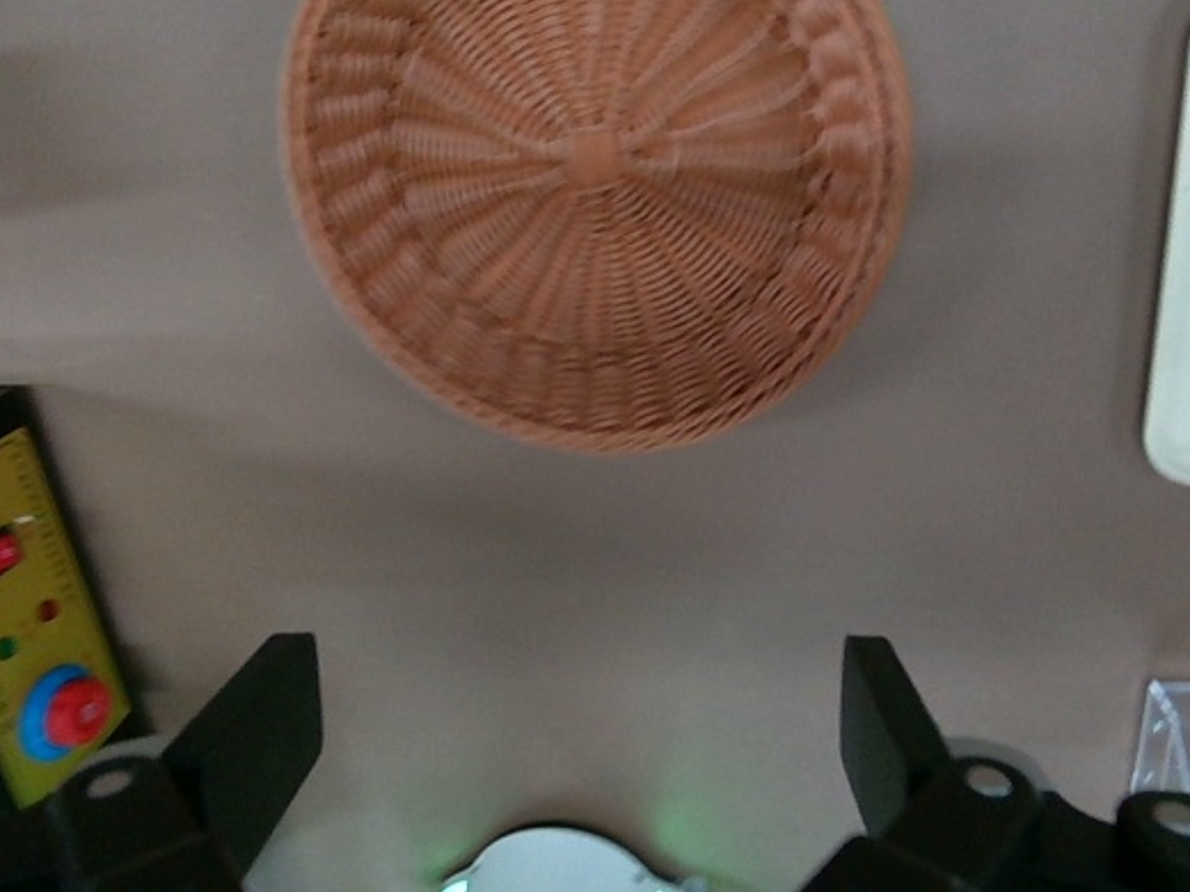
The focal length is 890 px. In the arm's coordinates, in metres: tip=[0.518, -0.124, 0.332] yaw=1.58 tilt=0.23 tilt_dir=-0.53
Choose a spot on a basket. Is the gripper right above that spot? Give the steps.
Basket: pixel (596, 147)
Spot straight below the gripper: (699, 244)
Error right in the picture ≈ -0.052 m
Error up in the picture ≈ 0.049 m
Picture right, in the arm's axes = (cos(yaw), sin(yaw)) = (cos(1.58), sin(1.58)) = (-0.009, 1.000)
Picture up, in the arm's axes = (-sin(yaw), cos(yaw)) = (-1.000, -0.009)
Move = error right × picture right + error up × picture up = -0.052 × (-0.009, 1.000) + 0.049 × (-1.000, -0.009) = (-0.049, -0.052) m
Target = tip + move = (0.518, -0.124) + (-0.049, -0.052) = (0.469, -0.176) m
Distance to move = √((-0.049)² + (-0.052)²) = 0.071 m
Lined up (within 0.02 m)? 0.071 ≥ 0.02, so no
